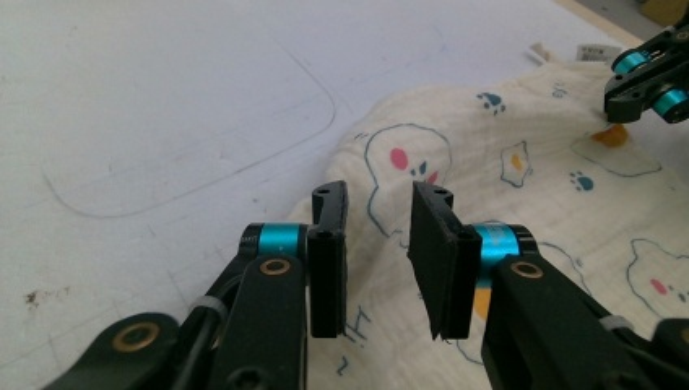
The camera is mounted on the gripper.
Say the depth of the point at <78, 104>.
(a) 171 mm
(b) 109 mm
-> (a)
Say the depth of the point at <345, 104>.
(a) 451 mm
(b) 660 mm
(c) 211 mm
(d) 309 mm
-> (c)
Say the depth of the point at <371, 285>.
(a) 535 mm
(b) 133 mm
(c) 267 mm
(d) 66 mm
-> (b)
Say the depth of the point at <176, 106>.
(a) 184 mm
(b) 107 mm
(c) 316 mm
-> (a)
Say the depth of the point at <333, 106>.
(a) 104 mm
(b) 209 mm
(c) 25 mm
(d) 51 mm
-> (b)
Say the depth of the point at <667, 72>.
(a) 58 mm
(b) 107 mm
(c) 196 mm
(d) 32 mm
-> (c)
